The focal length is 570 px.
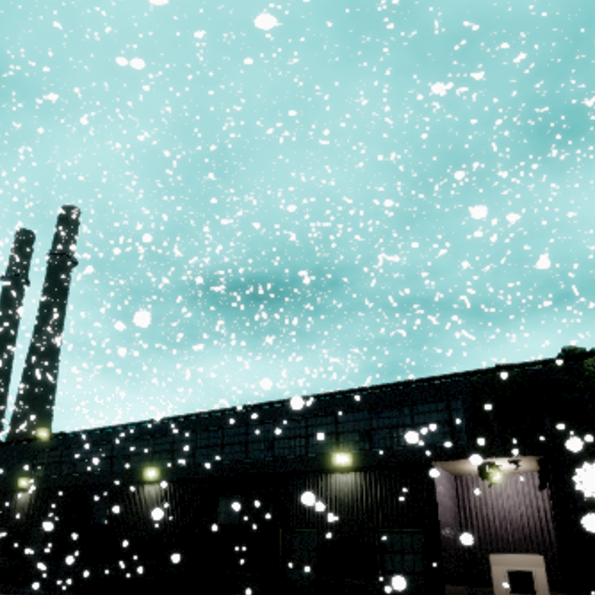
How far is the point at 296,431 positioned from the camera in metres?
21.3

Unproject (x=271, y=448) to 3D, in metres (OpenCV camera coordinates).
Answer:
(-1.12, 5.92, 21.49)

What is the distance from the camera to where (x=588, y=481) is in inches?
120

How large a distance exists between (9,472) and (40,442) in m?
2.79

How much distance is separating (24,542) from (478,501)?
21451 mm

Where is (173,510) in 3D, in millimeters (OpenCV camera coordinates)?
(-5178, 8946, 22351)

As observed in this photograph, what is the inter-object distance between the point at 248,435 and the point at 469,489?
8.03m

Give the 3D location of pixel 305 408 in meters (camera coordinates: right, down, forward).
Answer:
(0.14, 4.33, 21.30)

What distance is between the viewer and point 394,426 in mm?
19546

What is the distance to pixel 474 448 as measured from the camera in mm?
17791

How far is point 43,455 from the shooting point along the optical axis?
28.1m

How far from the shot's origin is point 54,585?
78.5ft

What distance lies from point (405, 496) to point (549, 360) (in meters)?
5.82

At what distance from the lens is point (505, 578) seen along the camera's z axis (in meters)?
18.0

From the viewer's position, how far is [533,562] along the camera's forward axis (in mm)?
17885

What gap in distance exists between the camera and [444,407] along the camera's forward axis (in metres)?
19.0

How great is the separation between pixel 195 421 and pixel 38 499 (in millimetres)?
10665

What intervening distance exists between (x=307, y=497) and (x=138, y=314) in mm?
2304
